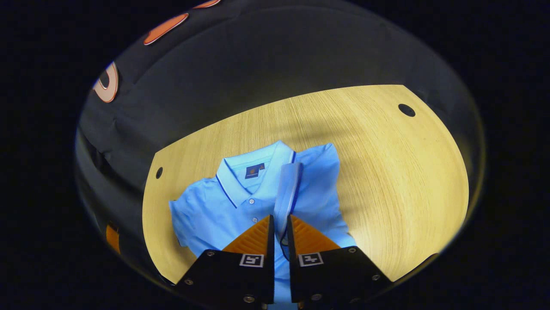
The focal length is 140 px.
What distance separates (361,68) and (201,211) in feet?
1.787

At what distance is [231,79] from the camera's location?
25.4 centimetres

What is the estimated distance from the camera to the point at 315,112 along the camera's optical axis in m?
0.296

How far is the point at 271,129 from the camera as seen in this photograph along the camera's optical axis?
0.309m

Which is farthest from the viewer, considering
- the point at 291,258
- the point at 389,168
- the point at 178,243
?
the point at 178,243

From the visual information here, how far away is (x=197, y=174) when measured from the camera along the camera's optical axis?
30.8 cm

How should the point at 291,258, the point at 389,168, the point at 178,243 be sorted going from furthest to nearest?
the point at 178,243, the point at 389,168, the point at 291,258

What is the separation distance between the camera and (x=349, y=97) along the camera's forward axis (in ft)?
0.949

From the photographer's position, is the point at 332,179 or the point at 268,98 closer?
the point at 332,179

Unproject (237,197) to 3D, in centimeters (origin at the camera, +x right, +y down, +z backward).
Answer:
(-7.1, 8.3, -24.0)

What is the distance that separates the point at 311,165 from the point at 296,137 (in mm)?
83

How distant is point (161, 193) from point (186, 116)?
0.289m

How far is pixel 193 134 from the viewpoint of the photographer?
0.405 metres

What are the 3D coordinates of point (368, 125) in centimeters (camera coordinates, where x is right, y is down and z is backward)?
(19.5, -8.0, -23.7)

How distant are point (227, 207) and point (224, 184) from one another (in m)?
0.055

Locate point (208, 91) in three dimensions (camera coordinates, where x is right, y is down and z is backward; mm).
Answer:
(-168, -186, -275)

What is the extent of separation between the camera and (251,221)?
0.702ft

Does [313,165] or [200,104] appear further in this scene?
[200,104]

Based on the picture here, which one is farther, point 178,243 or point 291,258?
point 178,243

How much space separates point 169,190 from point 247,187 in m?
0.273

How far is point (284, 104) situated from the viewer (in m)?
0.340

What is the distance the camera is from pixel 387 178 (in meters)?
0.171

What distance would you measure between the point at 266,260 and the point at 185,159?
0.403 metres
